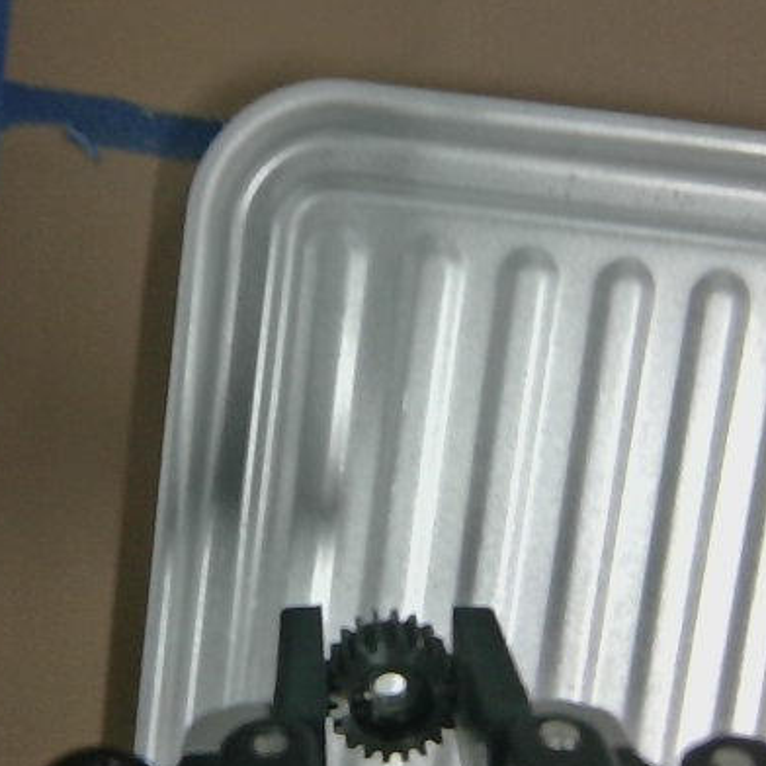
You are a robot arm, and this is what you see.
1. Measured side to side, is the small dark bearing gear larger than 7.3 millimeters?
[A] Yes [B] No
A
2. The small dark bearing gear or the ridged silver tray: which one is farther away from the camera?
[A] the ridged silver tray [B] the small dark bearing gear
A
3. How far apart are the small dark bearing gear at 391,688 and the ridged silver tray at 593,376 in real space, point to point?
[A] 139 millimeters [B] 86 millimeters [C] 53 millimeters
B
